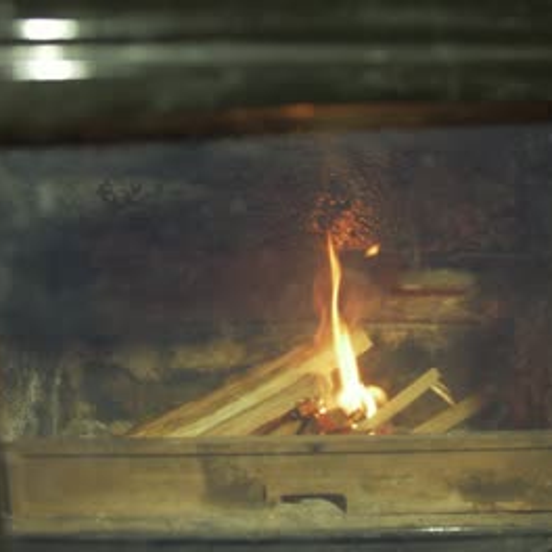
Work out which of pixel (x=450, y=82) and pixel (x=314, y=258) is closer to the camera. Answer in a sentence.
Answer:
Pixel (x=450, y=82) is nearer.
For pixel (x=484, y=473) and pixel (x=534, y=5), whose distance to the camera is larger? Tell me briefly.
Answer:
Pixel (x=484, y=473), by depth.
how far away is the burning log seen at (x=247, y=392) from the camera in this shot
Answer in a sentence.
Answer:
That's 94.3 cm.
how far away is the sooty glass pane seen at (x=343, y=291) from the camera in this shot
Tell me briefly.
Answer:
91.6 cm or so.
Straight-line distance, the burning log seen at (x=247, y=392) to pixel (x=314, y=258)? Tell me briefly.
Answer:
Looks like 10.7 cm.
